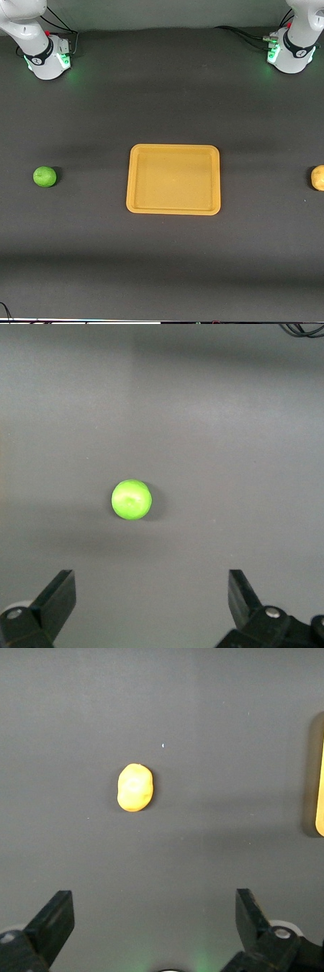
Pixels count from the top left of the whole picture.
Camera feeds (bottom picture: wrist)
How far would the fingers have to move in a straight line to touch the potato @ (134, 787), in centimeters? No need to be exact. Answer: 38 cm
